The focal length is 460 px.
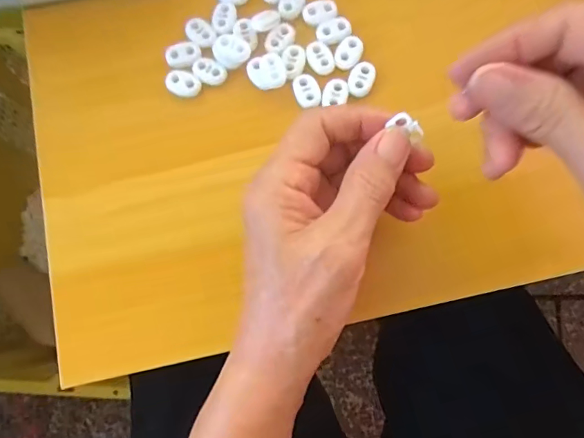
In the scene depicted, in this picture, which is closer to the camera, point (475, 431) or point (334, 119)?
point (334, 119)

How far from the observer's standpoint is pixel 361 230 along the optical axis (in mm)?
196

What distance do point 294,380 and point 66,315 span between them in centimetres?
14.4

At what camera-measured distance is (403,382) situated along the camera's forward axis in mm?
411

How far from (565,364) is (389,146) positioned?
1.004 feet

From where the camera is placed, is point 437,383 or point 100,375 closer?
point 100,375

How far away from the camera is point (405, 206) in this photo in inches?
9.33

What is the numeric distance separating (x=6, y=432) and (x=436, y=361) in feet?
2.37

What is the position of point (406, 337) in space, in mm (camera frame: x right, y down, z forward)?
(105, 109, 420)

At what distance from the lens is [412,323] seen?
1.381ft

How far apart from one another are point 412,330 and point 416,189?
225 millimetres

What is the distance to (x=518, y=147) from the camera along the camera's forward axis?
0.20 metres

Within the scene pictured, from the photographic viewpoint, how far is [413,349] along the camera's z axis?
0.41m

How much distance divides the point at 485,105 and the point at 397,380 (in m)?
0.29

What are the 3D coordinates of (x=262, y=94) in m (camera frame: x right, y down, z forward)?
(-0.019, -0.080, 0.294)

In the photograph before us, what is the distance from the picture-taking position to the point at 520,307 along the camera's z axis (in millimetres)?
392

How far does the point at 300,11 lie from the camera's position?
0.30m

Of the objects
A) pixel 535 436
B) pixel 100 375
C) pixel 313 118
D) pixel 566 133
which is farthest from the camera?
pixel 535 436

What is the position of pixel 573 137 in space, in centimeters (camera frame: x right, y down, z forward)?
(10.9, -3.2, 17.7)

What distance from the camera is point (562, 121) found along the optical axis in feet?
0.59

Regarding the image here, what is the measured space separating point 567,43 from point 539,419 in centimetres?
29.7

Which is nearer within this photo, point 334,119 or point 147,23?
point 334,119

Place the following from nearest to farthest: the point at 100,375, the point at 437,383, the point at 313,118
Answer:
1. the point at 313,118
2. the point at 100,375
3. the point at 437,383
